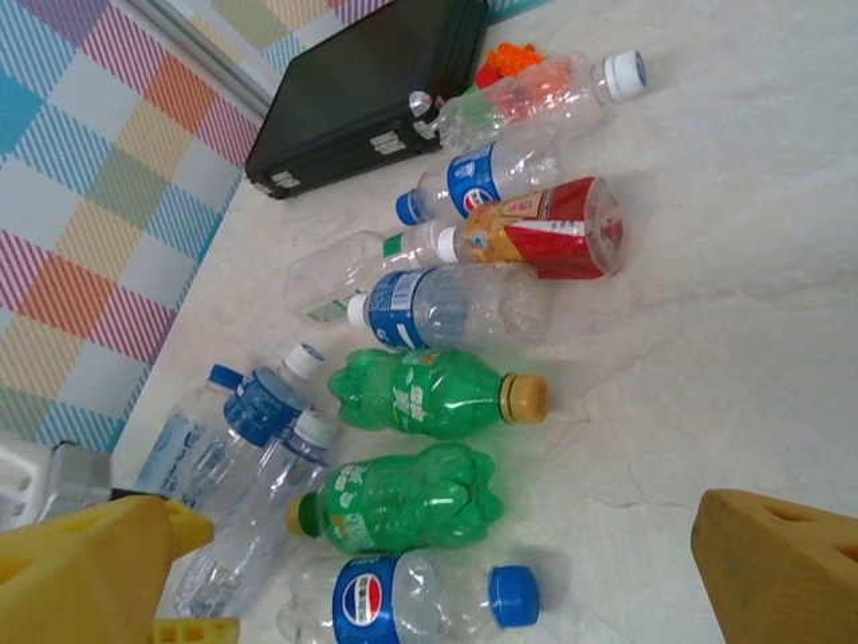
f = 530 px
A bar sliding in from the right side of the image would reach which one last, the white cap seen at 624,67 or the green plastic bottle seen at 389,503?
A) the green plastic bottle
B) the white cap
A
If I'm facing the camera, should I look to my right or left of the white cap seen at 624,67 to find the green plastic bottle seen at 389,503?
A) right
B) left
A
